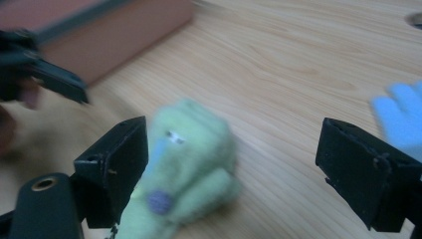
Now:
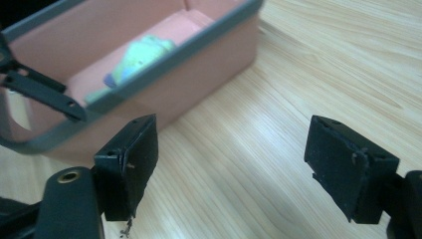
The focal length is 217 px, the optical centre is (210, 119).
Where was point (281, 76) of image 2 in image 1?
[213, 26]
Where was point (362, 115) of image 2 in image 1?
[266, 37]
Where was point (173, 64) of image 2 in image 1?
[130, 0]
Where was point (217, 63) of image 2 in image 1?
[164, 12]
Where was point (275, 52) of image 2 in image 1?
[209, 15]
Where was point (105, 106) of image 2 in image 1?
[81, 22]
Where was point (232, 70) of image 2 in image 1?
[177, 23]
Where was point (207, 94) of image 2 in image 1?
[160, 40]
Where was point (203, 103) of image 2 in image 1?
[158, 48]
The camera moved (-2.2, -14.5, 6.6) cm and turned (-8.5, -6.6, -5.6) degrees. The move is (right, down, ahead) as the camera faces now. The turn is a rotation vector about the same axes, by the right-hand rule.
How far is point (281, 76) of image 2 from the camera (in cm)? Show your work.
In image 1: (213, 26)
Lens distortion: small
With the camera's turn undone = (213, 26) rotated by (8.5, 6.6, 5.6) degrees = (251, -14)
Disparity in y = -14 - 76 = -90 px
Pixels from centre = -14 - 119 = -133 px
Depth = (focal length × move down - pixels from centre × move ahead) / disparity = (217 × (-14.5) - (-133) × 6.6) / (-90) = (-3146.5 - (-877.8)) / (-90) = -2268.7 / (-90) = 25.2 cm
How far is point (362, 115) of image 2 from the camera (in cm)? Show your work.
In image 1: (266, 37)
Lens distortion: small
With the camera's turn undone = (266, 37) rotated by (8.5, 6.6, 5.6) degrees = (309, 1)
Disparity in y = 1 - 115 = -114 px
Pixels from centre = 1 - 119 = -118 px
Depth = (focal length × move down - pixels from centre × move ahead) / disparity = (217 × (-14.5) - (-118) × 6.6) / (-114) = (-3146.5 - (-778.8)) / (-114) = -2367.7 / (-114) = 20.8 cm
